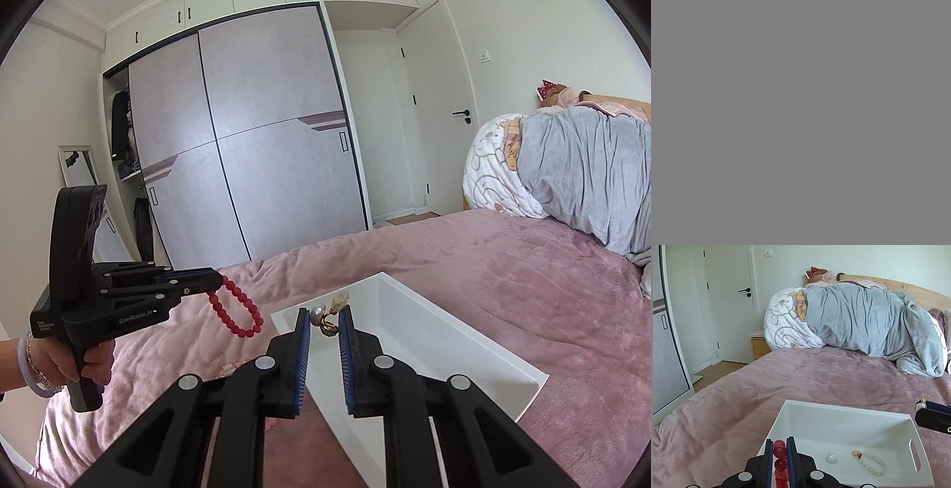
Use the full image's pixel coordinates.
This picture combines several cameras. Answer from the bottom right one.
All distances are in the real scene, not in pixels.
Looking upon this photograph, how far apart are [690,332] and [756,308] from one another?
1.007 metres

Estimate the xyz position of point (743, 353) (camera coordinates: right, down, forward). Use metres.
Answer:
(-0.810, -0.193, 2.273)

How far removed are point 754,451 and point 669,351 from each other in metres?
1.477

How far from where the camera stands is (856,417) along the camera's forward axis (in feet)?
1.098

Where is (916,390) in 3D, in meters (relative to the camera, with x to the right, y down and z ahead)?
(0.476, 0.067, 0.581)

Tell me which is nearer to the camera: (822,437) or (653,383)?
(822,437)

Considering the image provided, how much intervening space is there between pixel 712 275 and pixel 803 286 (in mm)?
1368

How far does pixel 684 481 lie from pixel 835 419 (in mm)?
351

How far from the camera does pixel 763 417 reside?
1.431 feet

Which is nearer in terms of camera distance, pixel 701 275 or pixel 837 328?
pixel 837 328

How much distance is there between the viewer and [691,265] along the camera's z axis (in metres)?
1.716

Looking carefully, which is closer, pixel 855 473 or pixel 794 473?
pixel 794 473

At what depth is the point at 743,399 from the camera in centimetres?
48.9

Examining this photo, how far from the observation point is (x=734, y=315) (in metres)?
2.049

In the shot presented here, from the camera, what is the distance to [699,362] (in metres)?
2.175

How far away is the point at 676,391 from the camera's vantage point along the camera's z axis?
4.343 ft

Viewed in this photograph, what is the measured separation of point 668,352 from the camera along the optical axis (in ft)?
3.982
